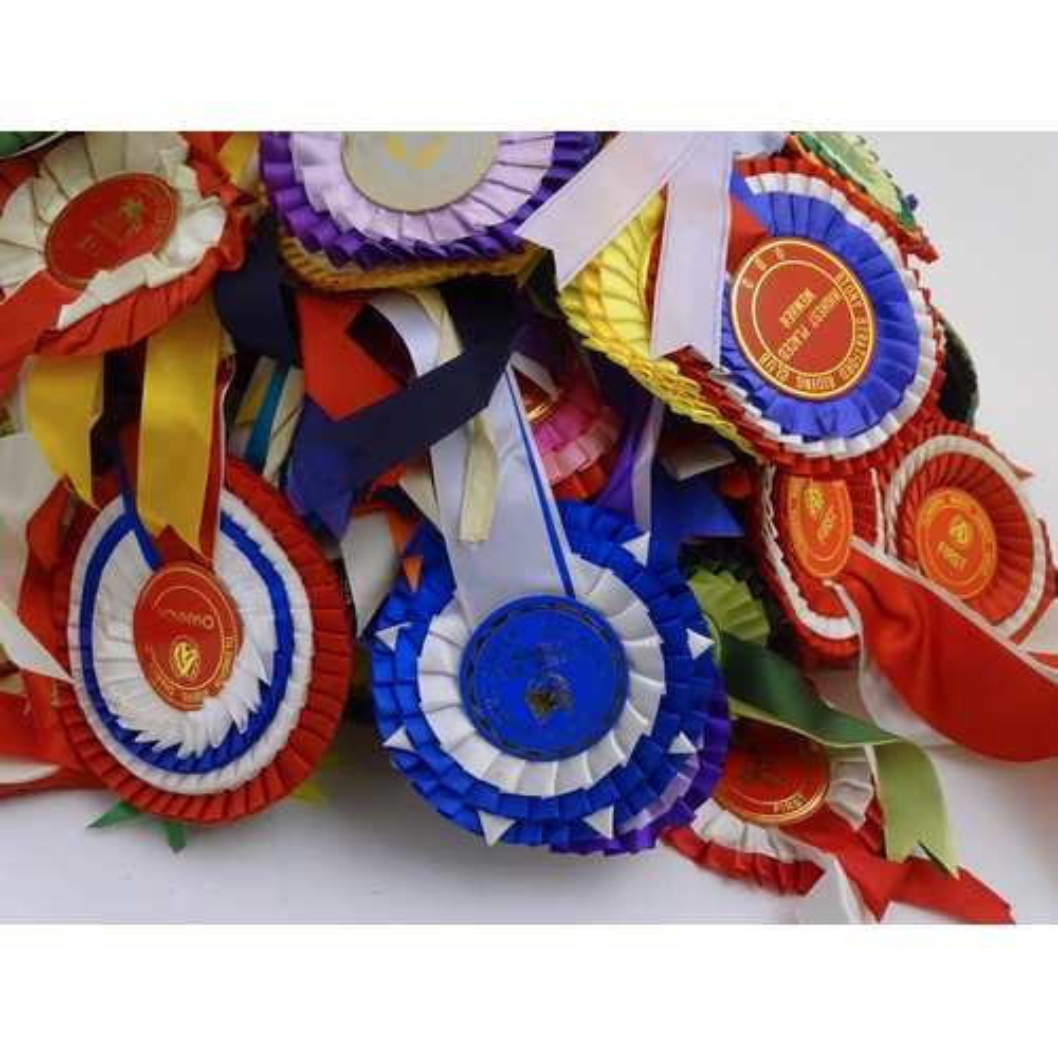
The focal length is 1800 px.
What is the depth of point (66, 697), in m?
0.70
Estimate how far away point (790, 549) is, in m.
0.71
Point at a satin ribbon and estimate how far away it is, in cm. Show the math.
Location: (682, 225)
Endpoints: (625, 134), (714, 365)
Span in pixels = sqrt((714 - 625)**2 + (365 - 134)**2) = 248 px
Physical span ~ 8.9 cm
Depth = focal length * physical span / span in pixels = 1800 * 8.9 / 248 = 64.6 cm
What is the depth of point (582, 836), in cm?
65.6
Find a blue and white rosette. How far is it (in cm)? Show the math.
Location: (538, 654)
Endpoints: (436, 312), (585, 841)
Span in pixels = sqrt((585 - 436)**2 + (841 - 312)**2) = 550 px
Physical span ~ 19.8 cm
Depth = focal length * physical span / span in pixels = 1800 * 19.8 / 550 = 64.8 cm
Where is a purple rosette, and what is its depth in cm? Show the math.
Location: (430, 199)
Endpoints: (269, 199), (587, 161)
Span in pixels = sqrt((587 - 269)**2 + (199 - 161)**2) = 320 px
Physical span ~ 11.2 cm
Depth = focal length * physical span / span in pixels = 1800 * 11.2 / 320 = 63.0 cm
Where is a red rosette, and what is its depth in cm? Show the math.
Location: (305, 665)
Endpoints: (212, 822), (229, 458)
Span in pixels = sqrt((229 - 212)**2 + (822 - 458)**2) = 364 px
Physical span ~ 13.5 cm
Depth = focal length * physical span / span in pixels = 1800 * 13.5 / 364 = 66.8 cm
